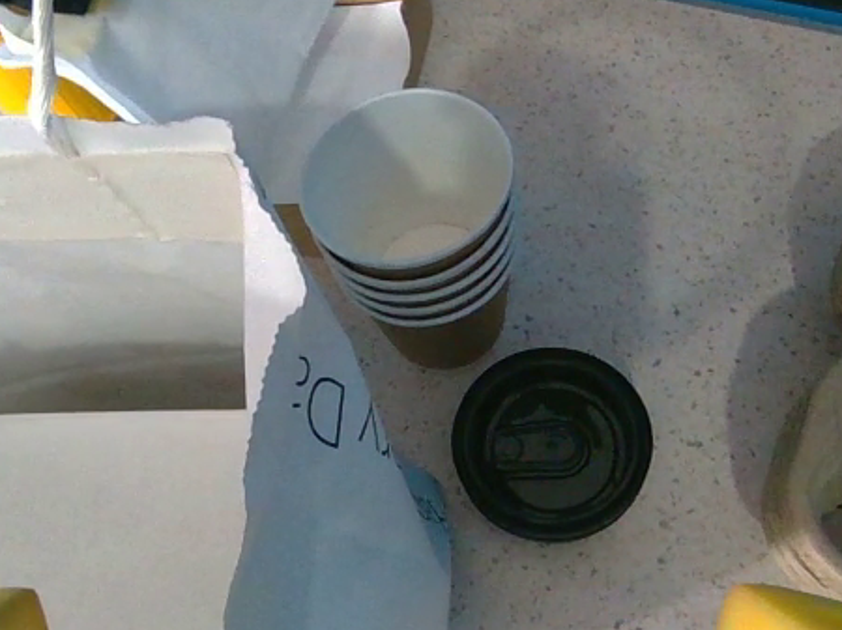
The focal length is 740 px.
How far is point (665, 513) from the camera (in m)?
0.352
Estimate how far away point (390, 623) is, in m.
0.221
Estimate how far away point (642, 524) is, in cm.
35.2
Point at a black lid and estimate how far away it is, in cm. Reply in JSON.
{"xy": [554, 429], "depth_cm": 35.3}
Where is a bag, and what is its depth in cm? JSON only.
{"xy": [62, 369], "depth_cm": 33.0}
